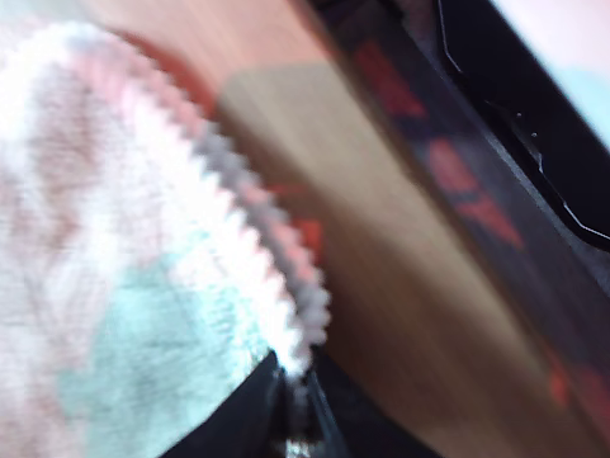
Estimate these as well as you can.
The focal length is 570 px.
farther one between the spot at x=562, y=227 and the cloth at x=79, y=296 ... spot at x=562, y=227
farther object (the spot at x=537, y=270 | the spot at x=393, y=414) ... spot at x=537, y=270
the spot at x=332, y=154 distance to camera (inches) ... 5.5
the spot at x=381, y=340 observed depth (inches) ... 5.6
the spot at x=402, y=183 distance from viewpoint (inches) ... 5.3
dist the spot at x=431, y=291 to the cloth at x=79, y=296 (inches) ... 3.8
